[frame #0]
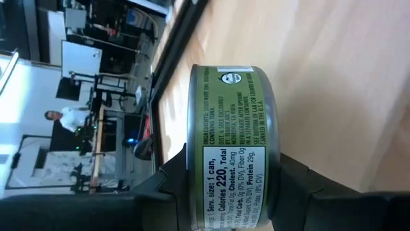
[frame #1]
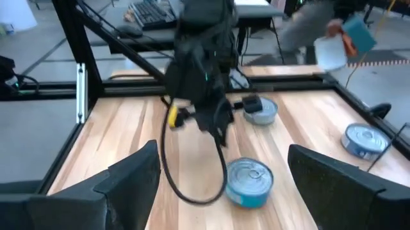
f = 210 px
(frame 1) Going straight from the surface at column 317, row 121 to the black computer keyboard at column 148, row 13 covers 86 cm.
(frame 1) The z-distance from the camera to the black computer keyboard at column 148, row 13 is 97 cm.
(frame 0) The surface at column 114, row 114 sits 356 cm from the camera.
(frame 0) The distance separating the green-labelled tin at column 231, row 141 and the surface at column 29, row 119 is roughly 481 cm.
